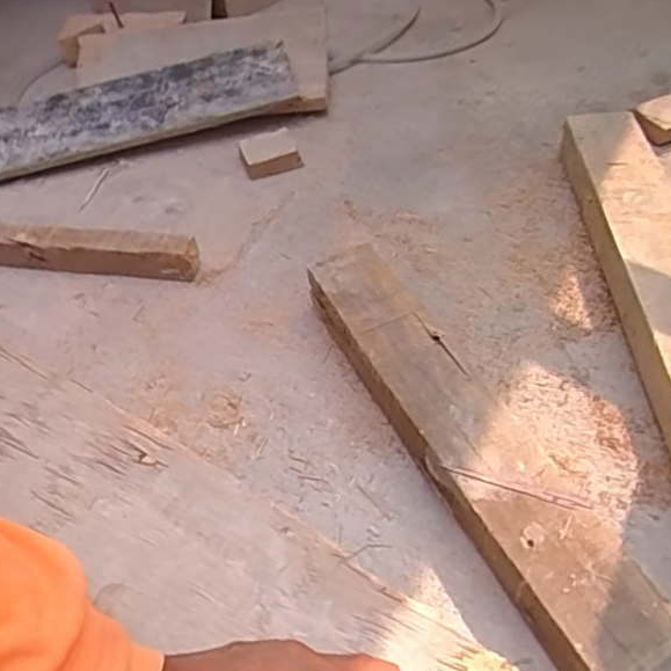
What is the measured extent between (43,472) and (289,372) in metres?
0.167

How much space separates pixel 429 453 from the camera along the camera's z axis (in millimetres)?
382

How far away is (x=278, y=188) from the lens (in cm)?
61.4

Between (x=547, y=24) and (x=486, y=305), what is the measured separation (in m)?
0.476

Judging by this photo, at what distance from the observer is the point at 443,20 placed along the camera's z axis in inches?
31.96

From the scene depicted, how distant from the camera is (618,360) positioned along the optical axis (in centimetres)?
45.5

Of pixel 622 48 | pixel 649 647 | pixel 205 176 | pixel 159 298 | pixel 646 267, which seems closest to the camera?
pixel 649 647

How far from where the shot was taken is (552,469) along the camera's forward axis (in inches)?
14.34

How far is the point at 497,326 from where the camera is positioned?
1.584 ft

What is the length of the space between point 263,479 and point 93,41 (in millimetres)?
600

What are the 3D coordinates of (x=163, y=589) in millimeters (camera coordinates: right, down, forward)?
(-88, 130, 345)

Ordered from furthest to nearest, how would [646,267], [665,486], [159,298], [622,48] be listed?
[622,48] > [159,298] > [646,267] > [665,486]

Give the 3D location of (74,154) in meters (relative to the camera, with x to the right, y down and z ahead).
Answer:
(-0.252, -0.175, 0.651)

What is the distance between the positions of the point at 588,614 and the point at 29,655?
24.0 centimetres

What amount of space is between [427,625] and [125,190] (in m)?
0.481

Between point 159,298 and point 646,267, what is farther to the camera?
point 159,298

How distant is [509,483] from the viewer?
0.360 metres

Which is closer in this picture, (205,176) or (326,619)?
(326,619)

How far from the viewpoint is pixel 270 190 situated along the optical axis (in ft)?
2.014

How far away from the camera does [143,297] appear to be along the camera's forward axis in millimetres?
534

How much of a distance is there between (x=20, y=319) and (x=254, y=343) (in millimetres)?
192

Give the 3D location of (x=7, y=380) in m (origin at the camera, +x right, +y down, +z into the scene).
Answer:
(-0.214, 0.030, 0.441)

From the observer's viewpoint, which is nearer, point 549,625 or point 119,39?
point 549,625
